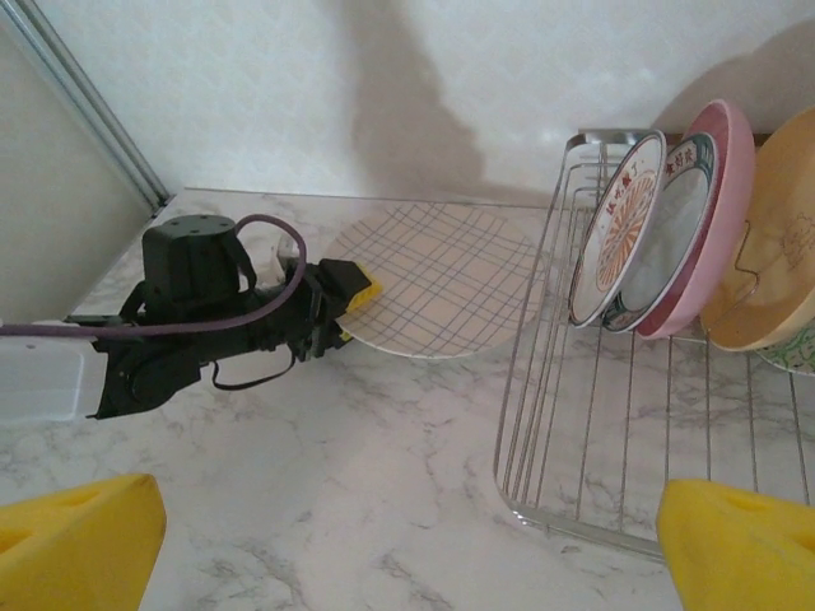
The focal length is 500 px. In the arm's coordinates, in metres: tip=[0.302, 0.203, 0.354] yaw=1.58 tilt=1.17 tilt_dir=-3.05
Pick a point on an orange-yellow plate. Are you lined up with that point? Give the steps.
Orange-yellow plate: pixel (777, 255)
Going straight down, the gripper lands: below the picture
Gap right in the picture ≈ 0.243 m
Gap up in the picture ≈ 0.254 m
Picture right, in the arm's axes = (cos(yaw), sin(yaw)) = (cos(1.58), sin(1.58)) = (-0.009, 1.000)
Picture up, in the arm's axes = (-sin(yaw), cos(yaw)) = (-1.000, -0.009)
Move = gap right · picture right + gap up · picture up = 0.243 · (-0.009, 1.000) + 0.254 · (-1.000, -0.009) = (-0.256, 0.241) m
Target = tip + move = (0.302, 0.203) + (-0.256, 0.241) = (0.046, 0.444) m
Length of the move = √((-0.256)² + 0.241²) = 0.352 m
Lined up (within 0.02 m)? 0.352 ≥ 0.02, so no
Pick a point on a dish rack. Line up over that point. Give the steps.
Dish rack: pixel (613, 420)
Going straight down, the gripper lands: below the picture
Gap right in the picture ≈ 0.114 m
Gap up in the picture ≈ 0.188 m
Picture right, in the arm's axes = (cos(yaw), sin(yaw)) = (cos(1.58), sin(1.58)) = (-0.009, 1.000)
Picture up, in the arm's axes = (-sin(yaw), cos(yaw)) = (-1.000, -0.009)
Move = gap right · picture right + gap up · picture up = 0.114 · (-0.009, 1.000) + 0.188 · (-1.000, -0.009) = (-0.189, 0.112) m
Target = tip + move = (0.302, 0.203) + (-0.189, 0.112) = (0.113, 0.315) m
Length of the move = √((-0.189)² + 0.112²) = 0.220 m
Lined up before moving (within 0.02 m)? 0.220 ≥ 0.02, so no
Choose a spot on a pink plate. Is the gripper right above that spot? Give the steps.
Pink plate: pixel (715, 215)
Going straight down, the gripper lands: below the picture
Gap right in the picture ≈ 0.173 m
Gap up in the picture ≈ 0.229 m
Picture right, in the arm's axes = (cos(yaw), sin(yaw)) = (cos(1.58), sin(1.58)) = (-0.009, 1.000)
Picture up, in the arm's axes = (-sin(yaw), cos(yaw)) = (-1.000, -0.009)
Move = gap right · picture right + gap up · picture up = 0.173 · (-0.009, 1.000) + 0.229 · (-1.000, -0.009) = (-0.231, 0.171) m
Target = tip + move = (0.302, 0.203) + (-0.231, 0.171) = (0.071, 0.374) m
Length of the move = √((-0.231)² + 0.171²) = 0.287 m
Lined up (within 0.02 m)? 0.287 ≥ 0.02, so no
